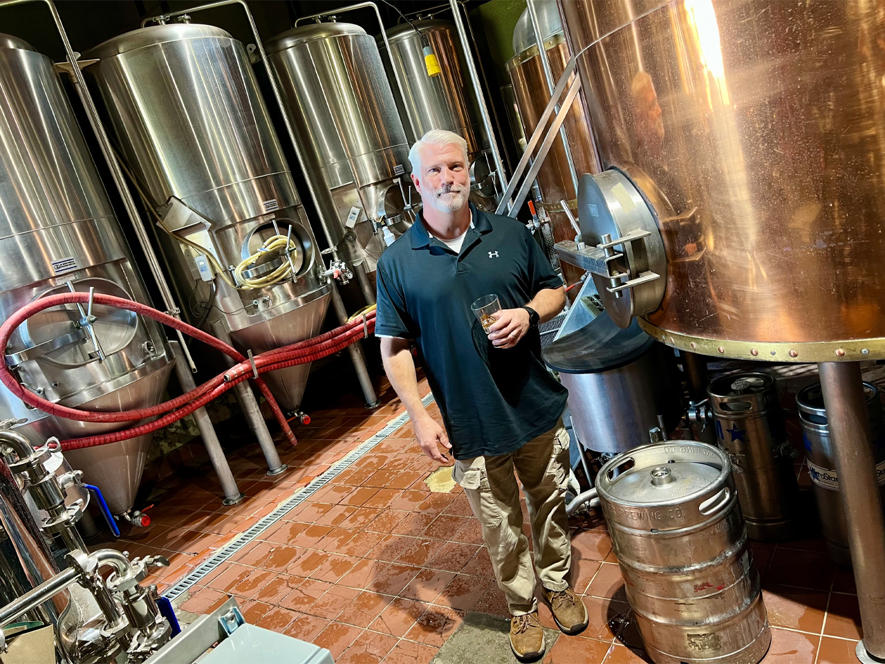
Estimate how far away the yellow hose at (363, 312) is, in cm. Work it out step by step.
Edges: (347, 320), (376, 305)
Actual size: about 29.1 cm
Size in pixels = sqrt((376 - 347)^2 + (320 - 305)^2) = 33 px
Focal length: about 650 px
Distance = focal length * actual size / size in pixels = 650 * 29.1 / 33 = 573.2 cm
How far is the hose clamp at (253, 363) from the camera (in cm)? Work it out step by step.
Edges: (248, 349), (256, 378)
Actual size: about 22.2 cm
Size in pixels = sqrt((256 - 248)^2 + (378 - 349)^2) = 30 px
Distance = focal length * actual size / size in pixels = 650 * 22.2 / 30 = 481.0 cm
